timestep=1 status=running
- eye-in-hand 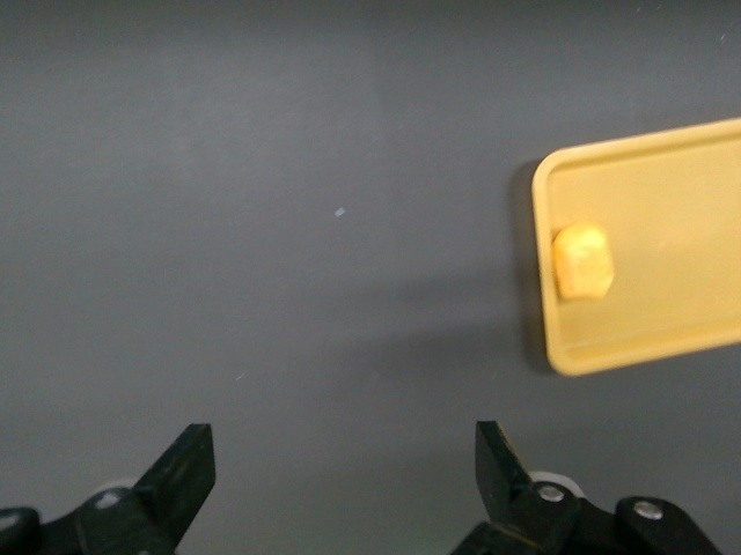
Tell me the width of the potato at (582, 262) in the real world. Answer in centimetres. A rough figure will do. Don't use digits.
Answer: Six centimetres.
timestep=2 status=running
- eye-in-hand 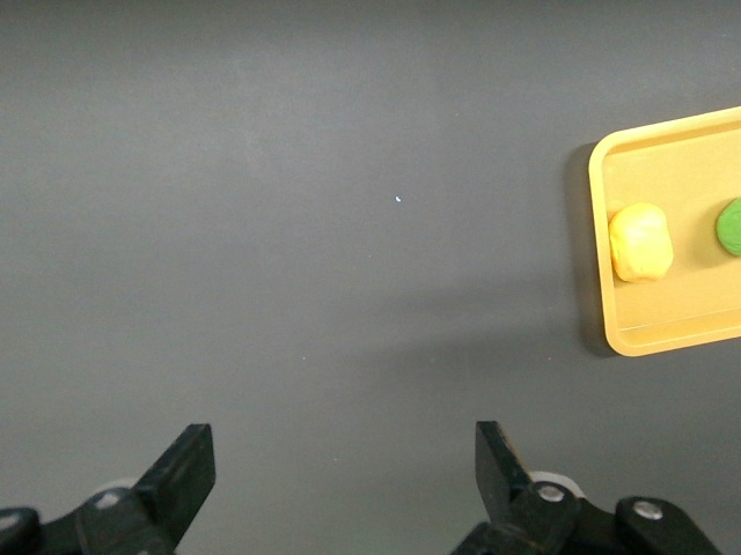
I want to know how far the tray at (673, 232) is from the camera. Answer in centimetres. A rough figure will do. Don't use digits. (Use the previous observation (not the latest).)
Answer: Fifty-three centimetres.
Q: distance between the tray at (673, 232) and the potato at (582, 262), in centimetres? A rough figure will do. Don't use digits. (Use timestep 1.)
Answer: Fourteen centimetres.
